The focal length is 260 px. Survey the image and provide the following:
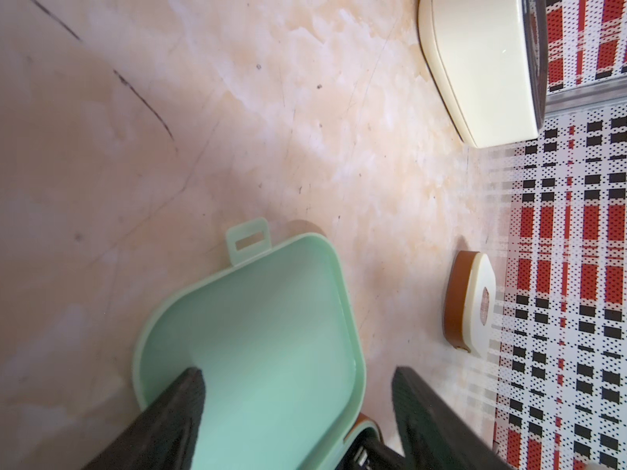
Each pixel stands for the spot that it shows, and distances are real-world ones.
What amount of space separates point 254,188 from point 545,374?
77.2 cm

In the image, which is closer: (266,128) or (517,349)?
(266,128)

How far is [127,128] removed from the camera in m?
0.079

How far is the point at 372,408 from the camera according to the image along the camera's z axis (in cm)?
20.2

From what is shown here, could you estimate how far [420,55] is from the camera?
0.238 meters

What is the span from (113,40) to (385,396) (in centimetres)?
25.4

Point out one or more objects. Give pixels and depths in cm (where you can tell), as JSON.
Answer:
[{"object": "shut cream case", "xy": [481, 301], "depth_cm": 32.4}, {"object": "dark window", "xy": [537, 55]}]

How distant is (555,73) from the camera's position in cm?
58.2

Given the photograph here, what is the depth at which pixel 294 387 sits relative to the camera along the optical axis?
0.441ft

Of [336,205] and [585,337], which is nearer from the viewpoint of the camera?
[336,205]

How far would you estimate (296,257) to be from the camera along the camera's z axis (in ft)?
0.441

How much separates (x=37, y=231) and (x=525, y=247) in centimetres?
82.0

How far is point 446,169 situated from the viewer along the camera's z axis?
30.0 cm

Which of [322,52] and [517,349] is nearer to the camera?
[322,52]

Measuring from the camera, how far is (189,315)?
0.310ft

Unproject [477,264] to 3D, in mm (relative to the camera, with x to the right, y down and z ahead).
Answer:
(186, 32, 317)

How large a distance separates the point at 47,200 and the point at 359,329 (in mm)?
172

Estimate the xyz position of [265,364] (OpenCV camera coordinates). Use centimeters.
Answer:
(-2.3, 5.6, 12.1)
